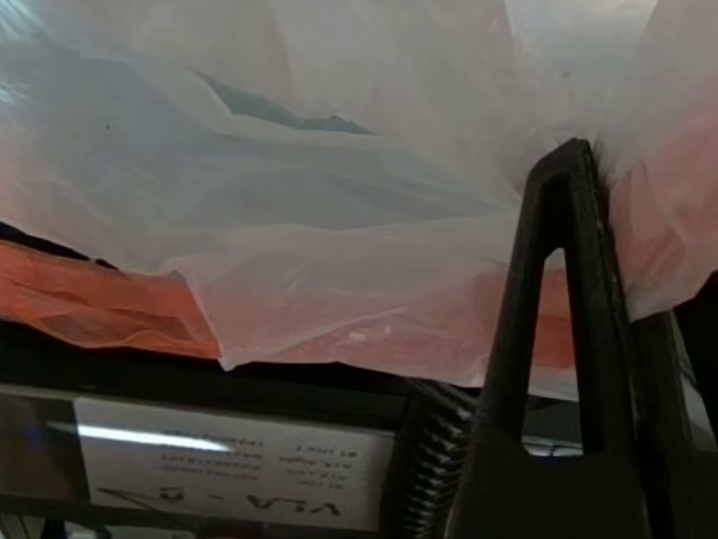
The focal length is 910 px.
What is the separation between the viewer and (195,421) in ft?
0.90

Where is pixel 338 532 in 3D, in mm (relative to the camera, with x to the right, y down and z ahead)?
(-6, 97, 351)

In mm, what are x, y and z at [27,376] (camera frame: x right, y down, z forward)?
(-87, 28, 267)

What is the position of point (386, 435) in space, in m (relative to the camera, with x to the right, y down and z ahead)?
(0.009, 0.048, 0.269)

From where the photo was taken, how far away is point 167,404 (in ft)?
0.88

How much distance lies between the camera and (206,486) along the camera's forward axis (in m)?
0.31

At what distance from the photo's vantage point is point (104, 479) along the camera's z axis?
1.024 feet

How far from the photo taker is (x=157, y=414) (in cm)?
27.1

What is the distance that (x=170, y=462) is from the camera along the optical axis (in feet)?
0.97

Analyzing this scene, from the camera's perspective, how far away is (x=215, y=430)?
10.83 inches

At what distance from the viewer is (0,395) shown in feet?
0.88

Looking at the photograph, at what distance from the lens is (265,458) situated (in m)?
0.29
